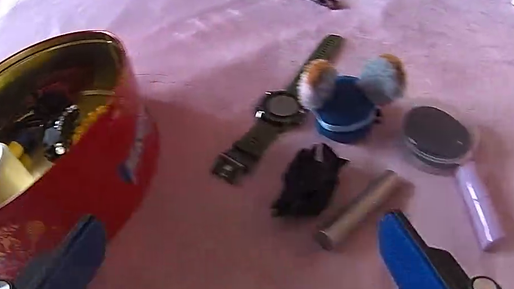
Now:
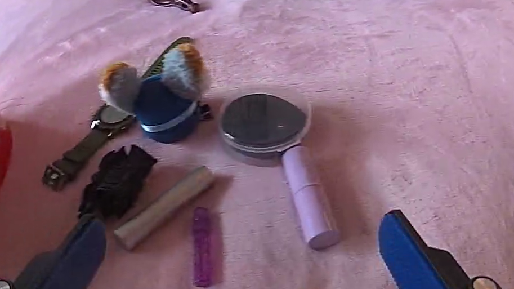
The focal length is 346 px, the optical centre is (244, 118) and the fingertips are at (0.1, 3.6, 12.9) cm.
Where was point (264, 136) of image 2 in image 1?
[444, 148]
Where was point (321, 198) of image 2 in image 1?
[494, 209]
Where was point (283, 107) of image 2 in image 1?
[451, 122]
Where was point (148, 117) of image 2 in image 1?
[336, 117]
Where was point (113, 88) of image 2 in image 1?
[320, 87]
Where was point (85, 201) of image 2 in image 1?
[287, 199]
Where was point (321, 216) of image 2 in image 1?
[497, 225]
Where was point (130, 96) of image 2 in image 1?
[328, 96]
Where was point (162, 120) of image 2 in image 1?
[348, 122]
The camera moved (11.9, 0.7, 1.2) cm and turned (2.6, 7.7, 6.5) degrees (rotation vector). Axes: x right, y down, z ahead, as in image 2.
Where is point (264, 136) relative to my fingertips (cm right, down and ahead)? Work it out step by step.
In image 1: (444, 148)
Lens distortion: too large to triangulate
Depth by eye ≈ 26.0 cm
Right of the camera = (x - centre x) * depth / focal length = (264 - 244) * 26.0 / 346 = 1.5 cm
Down from the camera = (y - centre y) * depth / focal length = (136 - 118) * 26.0 / 346 = 1.4 cm
Offset = (right, down, depth) - fingertips = (1.5, 1.4, 26.0) - (0.1, 3.6, 12.9) = (1.4, -2.2, 13.1) cm
Between the fingers? no
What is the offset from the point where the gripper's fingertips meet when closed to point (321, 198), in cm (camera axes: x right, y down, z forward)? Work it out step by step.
In image 1: (494, 209)
Lens distortion: too large to triangulate
Depth by eye ≈ 21.6 cm
Right of the camera ≈ 5.0 cm
Down from the camera ≈ 5.1 cm
Offset = (right, down, depth) - fingertips = (5.0, 5.1, 21.6) - (0.1, 3.6, 12.9) = (4.9, 1.5, 8.7) cm
Between the fingers? no
